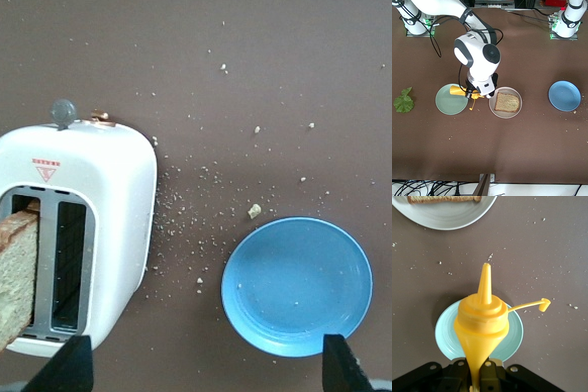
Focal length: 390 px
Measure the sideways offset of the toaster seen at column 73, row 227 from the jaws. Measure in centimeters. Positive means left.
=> 15.1
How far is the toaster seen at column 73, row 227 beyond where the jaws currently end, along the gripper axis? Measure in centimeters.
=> 22.8
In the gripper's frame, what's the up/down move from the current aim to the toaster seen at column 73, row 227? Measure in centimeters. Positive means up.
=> 1.1
